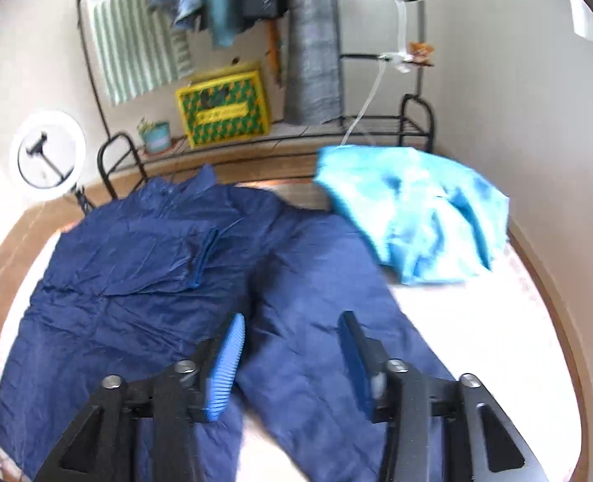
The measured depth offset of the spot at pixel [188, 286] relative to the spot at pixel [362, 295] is 0.050 m.
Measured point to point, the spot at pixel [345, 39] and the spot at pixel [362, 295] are 1.268 m apart.
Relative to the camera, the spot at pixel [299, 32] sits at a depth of 0.535 m.
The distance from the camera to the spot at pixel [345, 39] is 0.955 m.
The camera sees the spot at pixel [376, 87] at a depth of 1.119 m.
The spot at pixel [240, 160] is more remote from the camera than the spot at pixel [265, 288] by 0.951 m.
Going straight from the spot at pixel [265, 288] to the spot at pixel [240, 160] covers 1.080 m.
